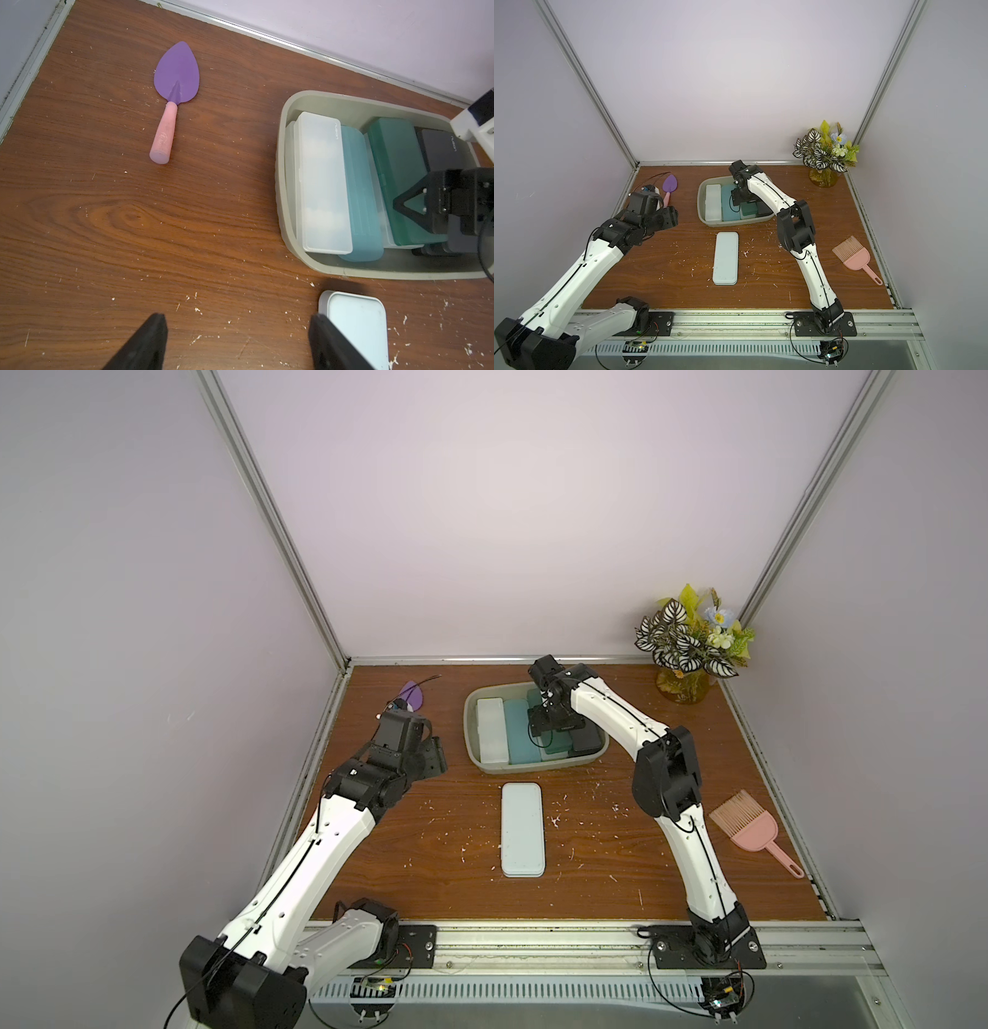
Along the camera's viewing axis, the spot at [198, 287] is 10.7 in out.
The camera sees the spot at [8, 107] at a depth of 11.5 in.
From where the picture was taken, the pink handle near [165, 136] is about 11.6 in away.
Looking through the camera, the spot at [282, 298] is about 11.6 in away.
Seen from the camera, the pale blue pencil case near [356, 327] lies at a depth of 10.7 in.
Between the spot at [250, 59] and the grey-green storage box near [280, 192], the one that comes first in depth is the grey-green storage box near [280, 192].
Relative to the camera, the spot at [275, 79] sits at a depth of 16.9 in.
